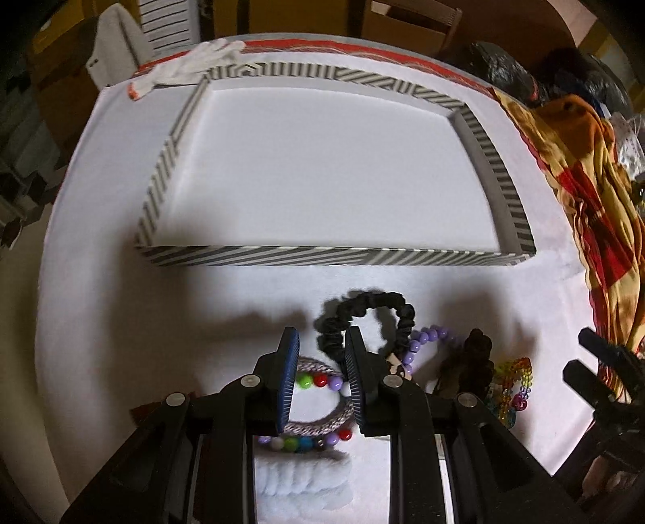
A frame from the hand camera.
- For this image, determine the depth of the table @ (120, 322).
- 137 millimetres.
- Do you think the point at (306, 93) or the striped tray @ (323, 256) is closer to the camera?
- The striped tray @ (323, 256).
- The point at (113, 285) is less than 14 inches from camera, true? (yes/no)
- Yes.
